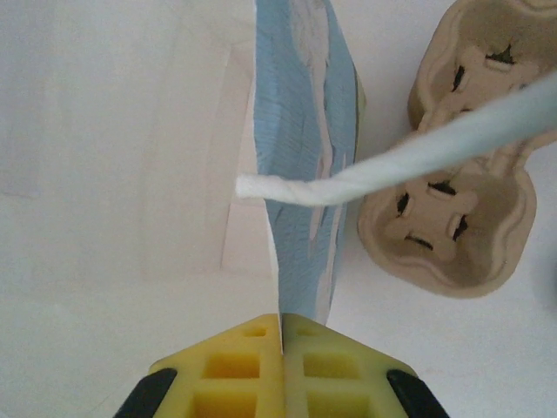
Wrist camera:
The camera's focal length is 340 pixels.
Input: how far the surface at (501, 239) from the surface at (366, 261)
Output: 13.0 centimetres.
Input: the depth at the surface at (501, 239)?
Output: 22.7 centimetres.
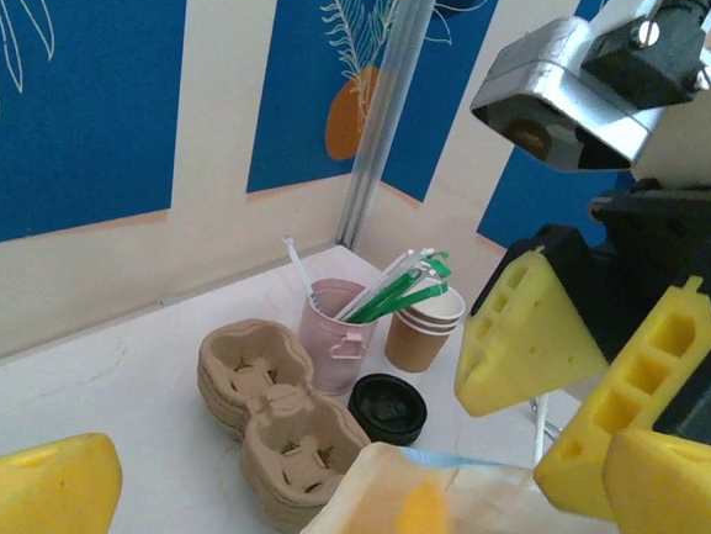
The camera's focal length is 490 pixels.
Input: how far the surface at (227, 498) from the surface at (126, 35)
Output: 45.8 centimetres.
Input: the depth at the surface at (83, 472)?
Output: 8.2 centimetres.
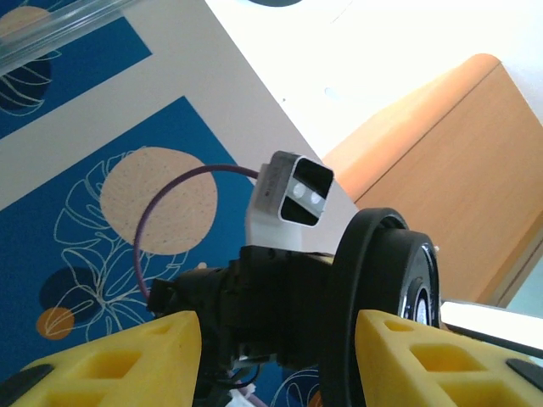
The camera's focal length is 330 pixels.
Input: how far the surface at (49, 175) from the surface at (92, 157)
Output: 8.4 centimetres.
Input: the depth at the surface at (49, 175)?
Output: 65.2 centimetres.
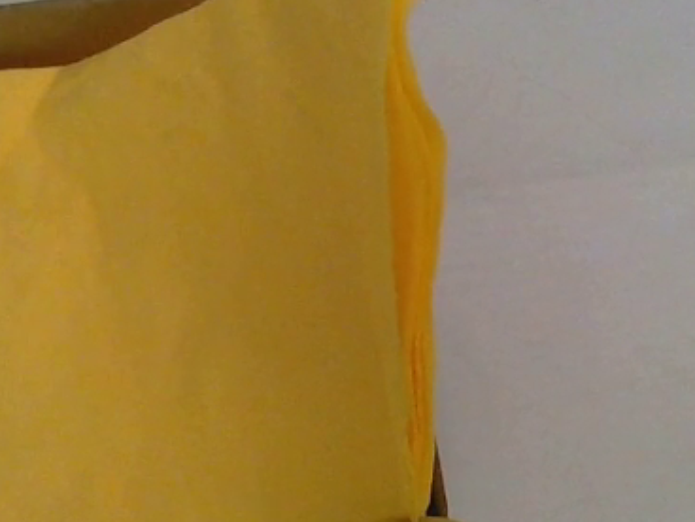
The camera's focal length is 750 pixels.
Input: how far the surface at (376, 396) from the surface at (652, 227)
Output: 9.7 centimetres.
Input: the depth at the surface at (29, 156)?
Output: 18.5 centimetres.
